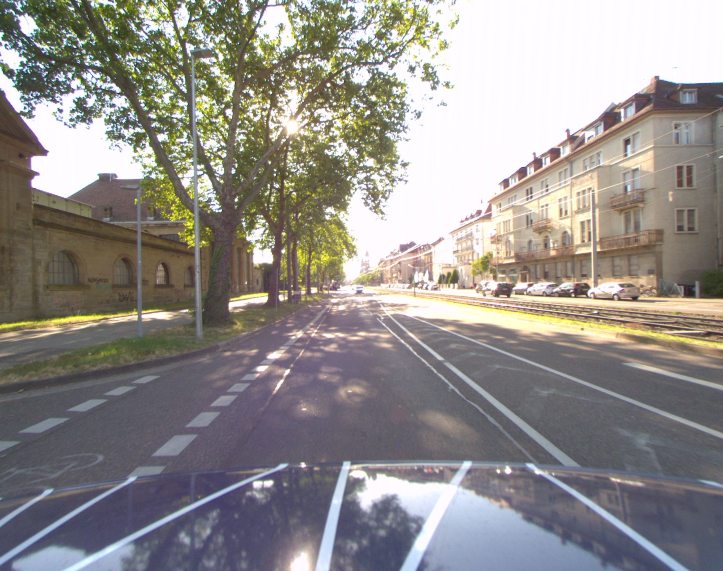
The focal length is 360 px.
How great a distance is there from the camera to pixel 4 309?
47.0 ft

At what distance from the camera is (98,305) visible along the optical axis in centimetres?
2030

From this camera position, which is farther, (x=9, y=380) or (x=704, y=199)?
(x=704, y=199)

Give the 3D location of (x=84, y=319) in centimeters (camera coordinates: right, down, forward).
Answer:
(-1281, 158, 1590)

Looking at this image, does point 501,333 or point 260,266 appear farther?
point 260,266

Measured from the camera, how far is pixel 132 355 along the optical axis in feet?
27.1

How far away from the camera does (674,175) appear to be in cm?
3084

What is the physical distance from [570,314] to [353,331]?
12.3 metres

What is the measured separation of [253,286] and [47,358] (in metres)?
49.5

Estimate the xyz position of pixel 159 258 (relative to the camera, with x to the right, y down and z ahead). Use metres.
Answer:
(-15.97, -2.13, 27.39)

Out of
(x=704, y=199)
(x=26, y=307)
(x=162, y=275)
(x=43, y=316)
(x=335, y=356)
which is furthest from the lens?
(x=704, y=199)

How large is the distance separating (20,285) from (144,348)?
1135 cm

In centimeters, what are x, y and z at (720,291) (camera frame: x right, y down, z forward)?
(2652, 48, 2770)

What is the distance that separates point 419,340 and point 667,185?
106 ft

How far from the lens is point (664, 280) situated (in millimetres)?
30524

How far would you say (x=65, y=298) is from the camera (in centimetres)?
1783

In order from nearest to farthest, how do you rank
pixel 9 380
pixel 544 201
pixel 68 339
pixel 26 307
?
pixel 9 380 < pixel 68 339 < pixel 26 307 < pixel 544 201

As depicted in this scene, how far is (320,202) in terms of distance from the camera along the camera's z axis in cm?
3960

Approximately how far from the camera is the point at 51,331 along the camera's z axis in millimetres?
12706

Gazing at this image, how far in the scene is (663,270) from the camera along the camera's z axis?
30913mm

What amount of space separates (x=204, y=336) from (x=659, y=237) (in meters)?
35.9

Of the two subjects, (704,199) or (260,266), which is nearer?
(704,199)

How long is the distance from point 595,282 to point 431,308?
19.2 metres
